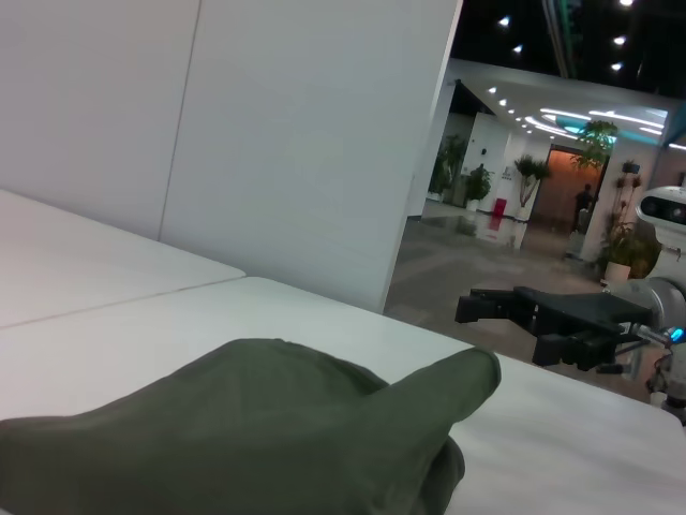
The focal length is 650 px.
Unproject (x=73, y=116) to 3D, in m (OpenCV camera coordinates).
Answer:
(-0.429, -0.237, 1.077)

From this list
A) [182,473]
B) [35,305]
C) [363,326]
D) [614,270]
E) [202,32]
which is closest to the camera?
[182,473]

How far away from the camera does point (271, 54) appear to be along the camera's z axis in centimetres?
94.4

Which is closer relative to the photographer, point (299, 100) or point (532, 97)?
point (299, 100)

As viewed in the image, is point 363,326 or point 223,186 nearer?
point 363,326

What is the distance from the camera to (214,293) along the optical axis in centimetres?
80.9

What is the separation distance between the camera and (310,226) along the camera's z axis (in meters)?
0.953

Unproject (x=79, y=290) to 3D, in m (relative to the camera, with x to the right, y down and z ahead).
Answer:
(-0.275, 0.031, 0.706)

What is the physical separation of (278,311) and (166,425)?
0.388m

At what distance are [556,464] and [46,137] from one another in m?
0.944

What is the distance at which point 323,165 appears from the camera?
936mm

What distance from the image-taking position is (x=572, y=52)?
5.458 metres

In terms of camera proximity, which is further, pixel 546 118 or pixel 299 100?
pixel 546 118

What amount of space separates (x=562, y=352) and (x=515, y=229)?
5387 mm

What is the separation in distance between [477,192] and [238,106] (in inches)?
196.83

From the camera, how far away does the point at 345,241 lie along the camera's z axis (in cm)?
93.6

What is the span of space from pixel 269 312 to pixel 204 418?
1.168ft

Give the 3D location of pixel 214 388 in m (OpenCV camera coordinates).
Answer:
(-0.088, 0.092, 0.473)

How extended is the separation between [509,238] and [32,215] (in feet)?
16.673

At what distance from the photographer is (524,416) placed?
0.631 metres

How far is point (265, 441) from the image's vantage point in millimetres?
404

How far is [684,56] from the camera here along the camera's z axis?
203.19 inches

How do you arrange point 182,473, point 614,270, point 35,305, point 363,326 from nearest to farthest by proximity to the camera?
point 182,473
point 35,305
point 363,326
point 614,270
